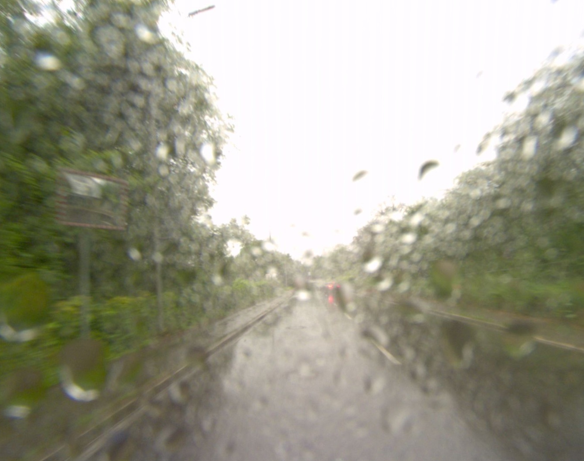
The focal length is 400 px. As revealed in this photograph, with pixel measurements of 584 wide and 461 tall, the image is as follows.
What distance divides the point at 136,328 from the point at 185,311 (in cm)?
420

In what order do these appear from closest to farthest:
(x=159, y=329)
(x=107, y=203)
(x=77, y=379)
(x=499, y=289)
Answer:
1. (x=77, y=379)
2. (x=107, y=203)
3. (x=159, y=329)
4. (x=499, y=289)

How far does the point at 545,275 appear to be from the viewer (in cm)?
1394

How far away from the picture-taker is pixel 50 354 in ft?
21.0

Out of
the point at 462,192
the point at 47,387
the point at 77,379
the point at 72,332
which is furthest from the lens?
the point at 462,192

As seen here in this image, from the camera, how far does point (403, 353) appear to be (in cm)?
874

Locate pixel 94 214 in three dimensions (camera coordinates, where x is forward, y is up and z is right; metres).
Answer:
(7.09, 0.22, -3.36)

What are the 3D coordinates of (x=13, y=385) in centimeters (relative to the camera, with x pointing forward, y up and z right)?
(536, -211, -377)

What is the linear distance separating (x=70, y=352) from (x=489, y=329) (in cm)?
1076

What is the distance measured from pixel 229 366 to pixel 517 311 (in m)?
10.1

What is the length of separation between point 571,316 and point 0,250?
1278cm

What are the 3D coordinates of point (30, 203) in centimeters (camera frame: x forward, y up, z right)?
(883, 50, -546)

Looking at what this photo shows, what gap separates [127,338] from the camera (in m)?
8.23

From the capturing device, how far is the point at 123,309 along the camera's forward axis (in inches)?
339

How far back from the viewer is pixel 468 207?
23347 millimetres

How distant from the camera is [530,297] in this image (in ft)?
41.0

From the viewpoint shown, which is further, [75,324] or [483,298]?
[483,298]

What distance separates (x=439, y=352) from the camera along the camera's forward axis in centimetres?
871

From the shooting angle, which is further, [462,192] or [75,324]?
[462,192]

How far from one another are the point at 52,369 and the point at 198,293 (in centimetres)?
835

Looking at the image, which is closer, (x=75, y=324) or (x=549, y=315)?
(x=75, y=324)

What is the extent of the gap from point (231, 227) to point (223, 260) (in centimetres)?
766

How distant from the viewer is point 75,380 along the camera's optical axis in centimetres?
604
